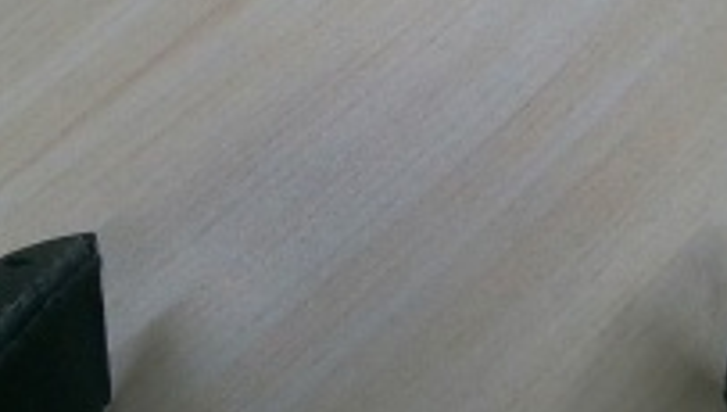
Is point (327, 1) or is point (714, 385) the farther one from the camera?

Point (327, 1) is farther.

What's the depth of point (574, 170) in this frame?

11.8 centimetres from the camera.

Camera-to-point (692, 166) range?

Looks like 11.7 centimetres.

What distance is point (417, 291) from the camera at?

I'd estimate 11.1 centimetres.

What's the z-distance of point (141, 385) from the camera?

Roughly 10.7 centimetres.

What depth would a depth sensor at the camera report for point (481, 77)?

12.4 centimetres from the camera.

